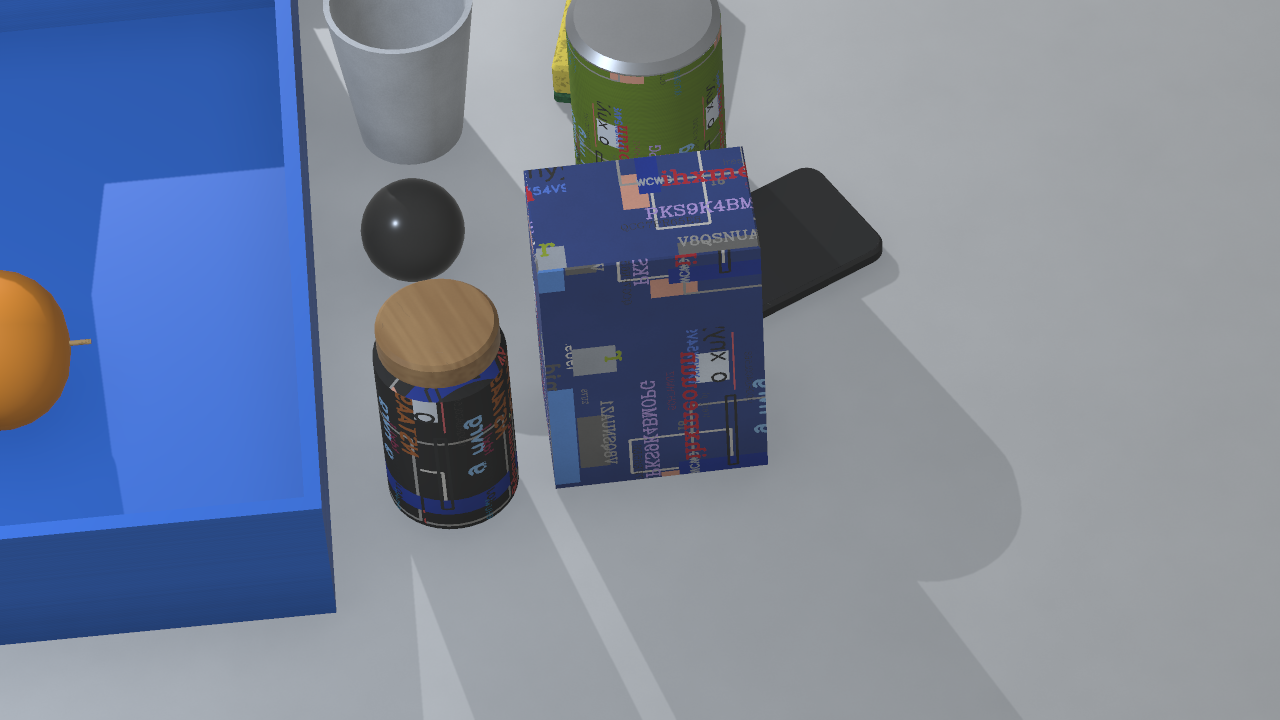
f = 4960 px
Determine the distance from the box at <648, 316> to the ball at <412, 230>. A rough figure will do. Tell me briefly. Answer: approx 0.2 meters
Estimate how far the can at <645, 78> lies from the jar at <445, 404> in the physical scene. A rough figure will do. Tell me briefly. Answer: roughly 0.2 meters
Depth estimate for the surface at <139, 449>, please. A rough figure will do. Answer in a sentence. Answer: The camera is 2.3 meters from the surface at <139, 449>.
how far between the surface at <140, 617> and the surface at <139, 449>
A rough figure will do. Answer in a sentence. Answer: My estimate is 0.1 meters.
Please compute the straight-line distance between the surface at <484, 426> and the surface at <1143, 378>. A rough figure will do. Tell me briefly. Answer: About 0.3 meters apart.
